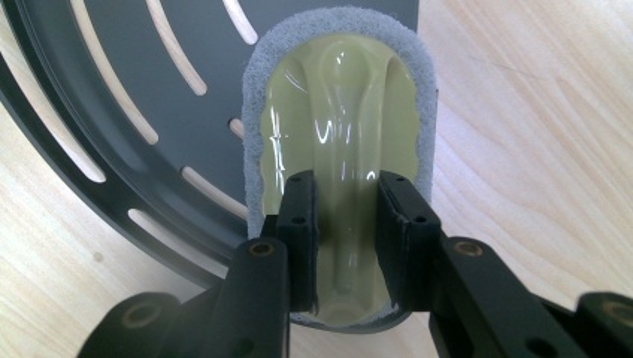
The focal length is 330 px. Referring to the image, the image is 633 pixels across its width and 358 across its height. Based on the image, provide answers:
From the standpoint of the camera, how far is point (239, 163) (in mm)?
189

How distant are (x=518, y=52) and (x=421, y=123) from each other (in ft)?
0.332

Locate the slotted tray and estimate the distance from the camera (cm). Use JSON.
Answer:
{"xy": [112, 112], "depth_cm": 18.4}

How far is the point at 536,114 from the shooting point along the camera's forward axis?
0.603 ft

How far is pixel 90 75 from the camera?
0.594 feet

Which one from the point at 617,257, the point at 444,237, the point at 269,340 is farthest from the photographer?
the point at 617,257

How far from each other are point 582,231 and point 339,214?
0.605ft

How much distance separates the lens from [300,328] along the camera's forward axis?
0.207 meters

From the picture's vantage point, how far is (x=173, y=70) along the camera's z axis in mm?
181

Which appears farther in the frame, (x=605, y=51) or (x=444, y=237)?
(x=605, y=51)

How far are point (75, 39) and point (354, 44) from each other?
0.170 meters

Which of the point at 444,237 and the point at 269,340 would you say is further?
the point at 444,237

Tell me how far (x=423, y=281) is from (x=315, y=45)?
74 millimetres

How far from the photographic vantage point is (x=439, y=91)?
183mm

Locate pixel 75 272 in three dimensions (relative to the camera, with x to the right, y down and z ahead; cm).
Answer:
(-15.0, 5.8, 20.0)

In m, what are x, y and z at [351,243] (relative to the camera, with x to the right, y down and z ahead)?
(0.011, 0.020, 0.099)

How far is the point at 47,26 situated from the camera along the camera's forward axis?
0.580 ft

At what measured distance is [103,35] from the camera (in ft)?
0.586
